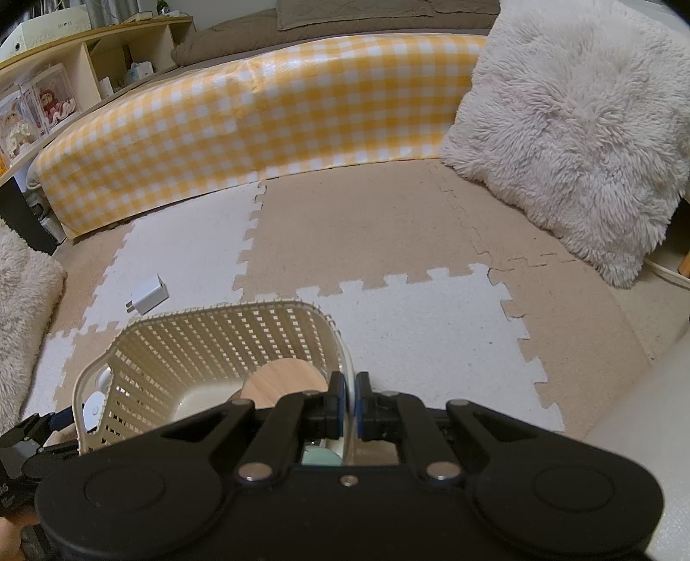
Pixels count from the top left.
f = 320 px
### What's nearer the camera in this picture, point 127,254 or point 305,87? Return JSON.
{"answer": "point 305,87"}

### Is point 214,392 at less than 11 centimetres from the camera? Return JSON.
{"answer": false}

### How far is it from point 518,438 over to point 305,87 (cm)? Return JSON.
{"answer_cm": 49.5}

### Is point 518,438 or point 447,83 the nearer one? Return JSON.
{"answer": "point 518,438"}

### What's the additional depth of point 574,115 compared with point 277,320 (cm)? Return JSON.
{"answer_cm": 3.9}

